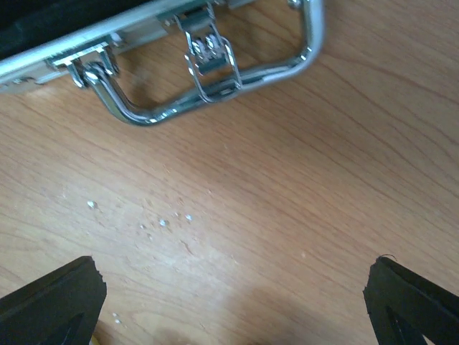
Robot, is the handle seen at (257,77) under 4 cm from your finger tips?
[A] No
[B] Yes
A
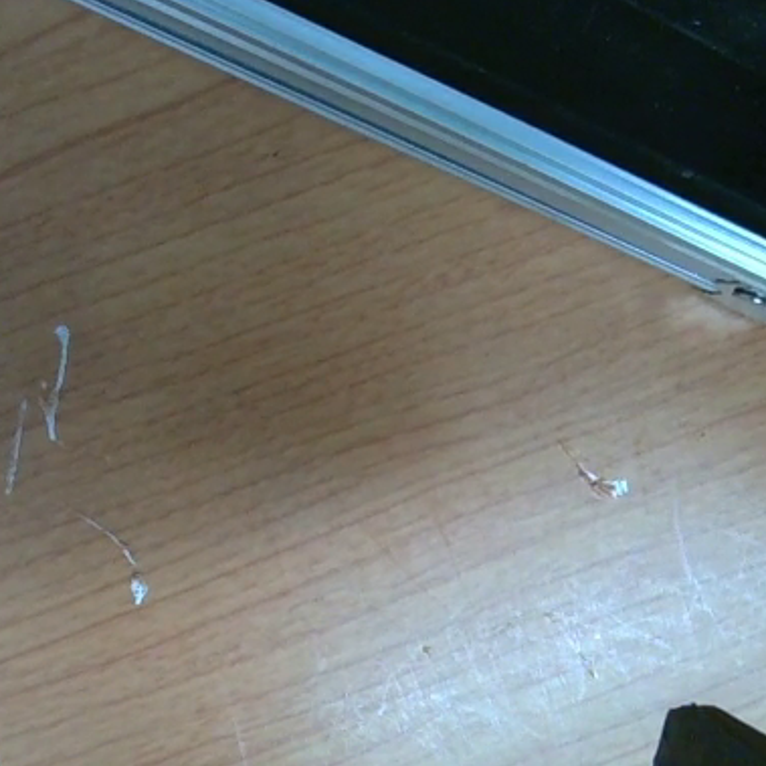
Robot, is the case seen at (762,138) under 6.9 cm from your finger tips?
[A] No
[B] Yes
A
